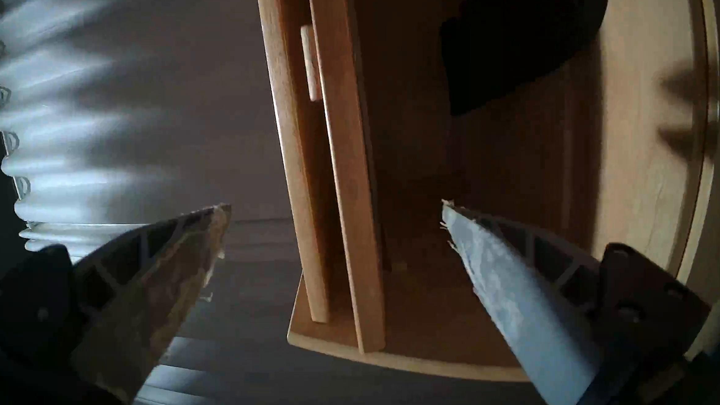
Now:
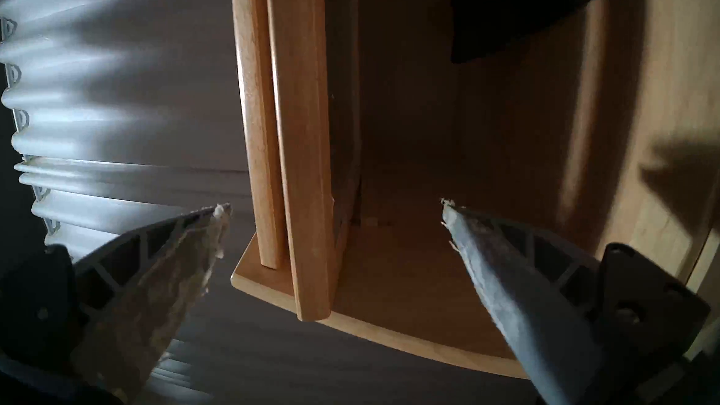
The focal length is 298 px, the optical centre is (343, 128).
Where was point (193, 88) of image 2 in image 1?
[195, 144]
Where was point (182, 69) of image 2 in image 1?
[183, 126]
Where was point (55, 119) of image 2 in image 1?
[57, 184]
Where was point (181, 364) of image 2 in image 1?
out of view
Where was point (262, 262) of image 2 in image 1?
[313, 318]
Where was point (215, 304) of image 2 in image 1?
[233, 359]
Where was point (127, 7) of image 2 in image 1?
[124, 70]
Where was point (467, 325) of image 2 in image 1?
[502, 345]
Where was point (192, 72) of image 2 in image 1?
[194, 128]
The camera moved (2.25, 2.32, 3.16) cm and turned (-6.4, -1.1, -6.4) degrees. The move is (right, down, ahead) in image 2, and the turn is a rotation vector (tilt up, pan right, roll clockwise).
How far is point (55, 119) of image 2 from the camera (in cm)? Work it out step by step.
Match in image 1: (57, 184)
Lens distortion: too large to triangulate
Depth ≈ 113.4 cm
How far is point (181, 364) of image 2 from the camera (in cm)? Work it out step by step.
Match in image 1: out of view, so can't triangulate
Depth ≈ 140.5 cm
